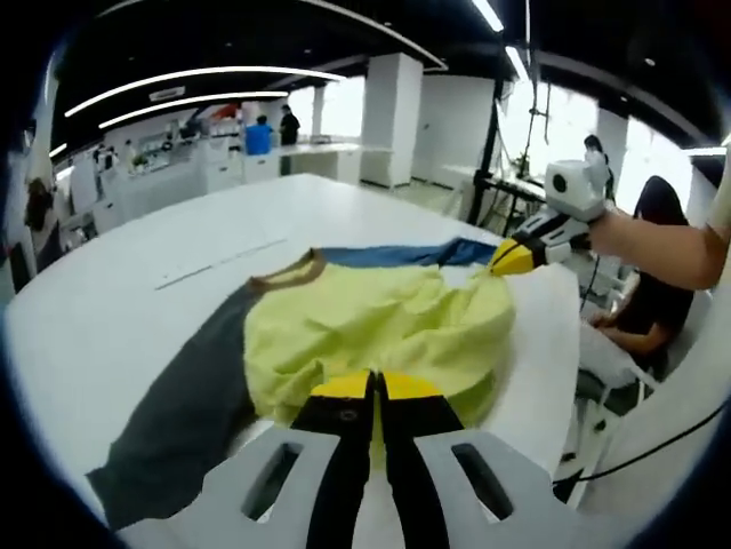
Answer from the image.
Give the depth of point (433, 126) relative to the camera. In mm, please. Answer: 4104 mm
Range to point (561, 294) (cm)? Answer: 39.0 cm
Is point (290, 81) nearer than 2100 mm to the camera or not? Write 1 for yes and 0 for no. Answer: 0
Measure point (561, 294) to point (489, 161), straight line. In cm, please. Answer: 53.8 cm
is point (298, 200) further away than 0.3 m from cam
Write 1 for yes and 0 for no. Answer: 1
